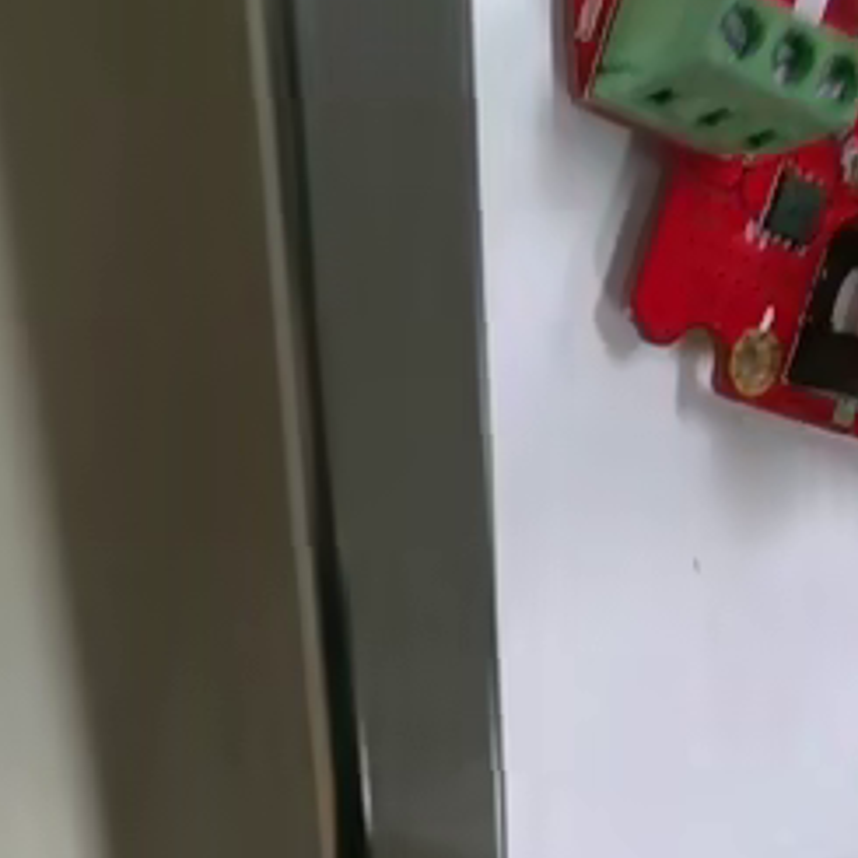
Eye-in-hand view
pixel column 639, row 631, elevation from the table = 0 mm
